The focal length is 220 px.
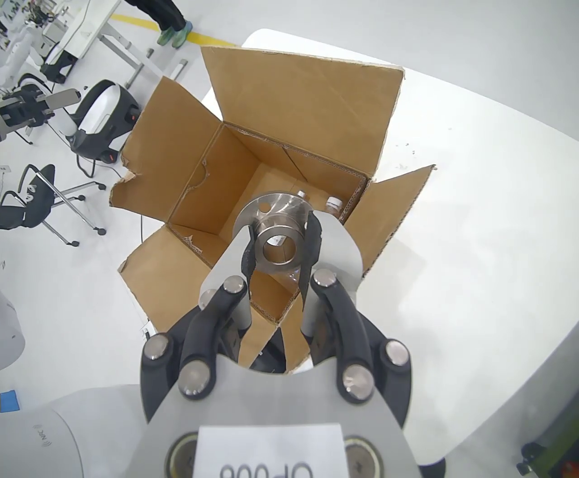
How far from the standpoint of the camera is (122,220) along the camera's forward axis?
1.76m

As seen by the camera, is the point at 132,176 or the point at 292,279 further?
the point at 292,279

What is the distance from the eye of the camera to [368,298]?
0.40 m

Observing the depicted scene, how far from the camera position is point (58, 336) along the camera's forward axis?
185.3cm

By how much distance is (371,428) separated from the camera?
50 millimetres

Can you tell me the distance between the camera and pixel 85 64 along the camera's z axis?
2.80 meters

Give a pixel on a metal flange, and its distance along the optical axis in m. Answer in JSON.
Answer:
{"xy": [272, 208], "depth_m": 0.133}

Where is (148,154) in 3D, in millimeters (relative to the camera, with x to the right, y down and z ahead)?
(-218, -126, 352)

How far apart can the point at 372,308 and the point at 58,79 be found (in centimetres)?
493.0

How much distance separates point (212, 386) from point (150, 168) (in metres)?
0.40

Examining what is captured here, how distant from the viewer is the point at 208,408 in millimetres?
54

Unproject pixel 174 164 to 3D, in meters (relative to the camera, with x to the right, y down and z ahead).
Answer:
(-0.191, -0.118, 0.388)

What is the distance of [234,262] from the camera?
99 millimetres

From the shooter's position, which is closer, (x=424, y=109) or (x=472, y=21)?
(x=424, y=109)

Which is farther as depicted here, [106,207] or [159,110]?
[106,207]

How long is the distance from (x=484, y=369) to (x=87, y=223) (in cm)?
245.2

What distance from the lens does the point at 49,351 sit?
1874 mm

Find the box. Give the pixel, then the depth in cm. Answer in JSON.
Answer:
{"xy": [308, 104], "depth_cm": 26.2}

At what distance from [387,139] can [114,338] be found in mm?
2083
